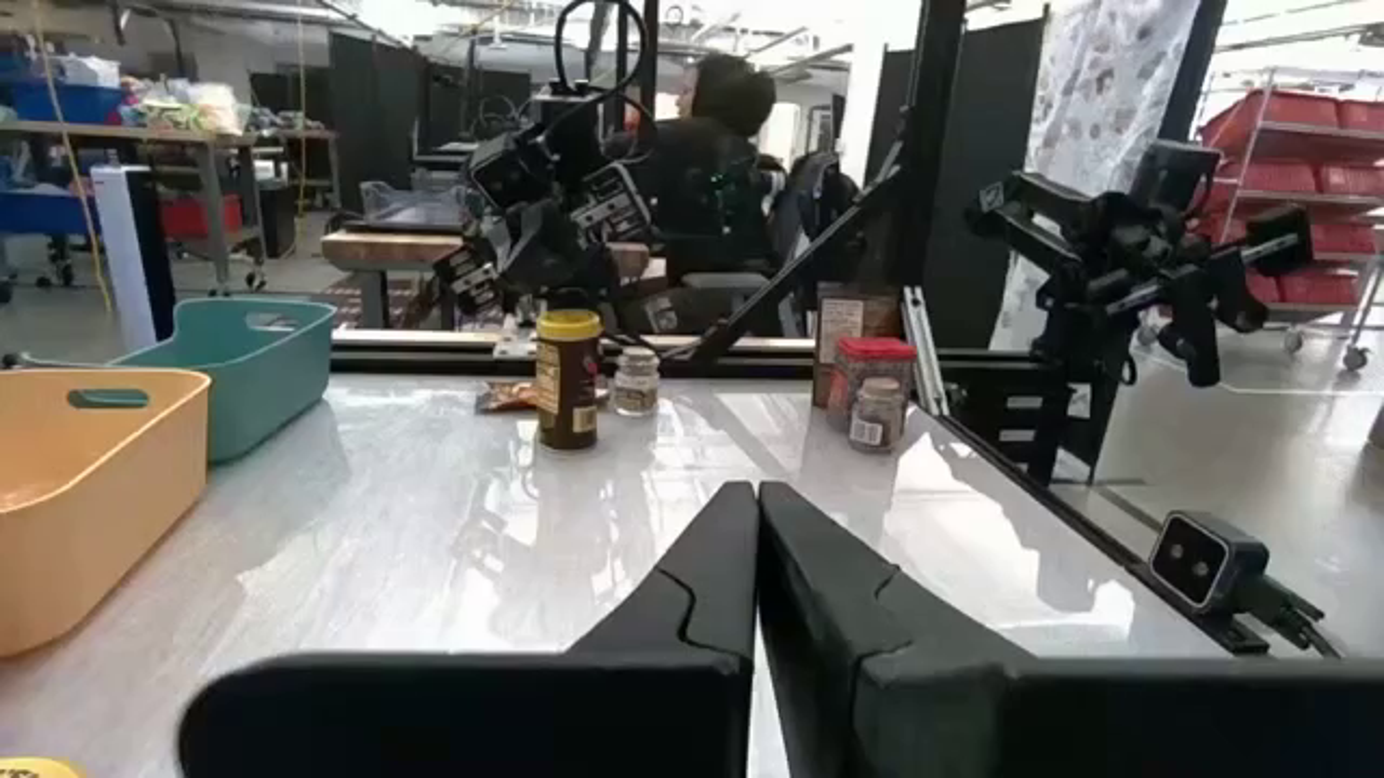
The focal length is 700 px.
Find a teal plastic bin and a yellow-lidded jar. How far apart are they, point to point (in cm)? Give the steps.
Teal plastic bin: pixel (267, 377), depth ≈ 52.9 cm
Yellow-lidded jar: pixel (569, 327), depth ≈ 53.5 cm
Gap across the image ≈ 23.3 cm
Depth gap = 53.5 - 52.9 = 0.6 cm
Total distance = sqrt(gap across the image^2 + depth gap^2) = sqrt(23.3^2 + 0.6^2) = 23.3 cm
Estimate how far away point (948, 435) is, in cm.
64.5
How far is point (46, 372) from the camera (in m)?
0.44
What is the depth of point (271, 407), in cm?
54.5
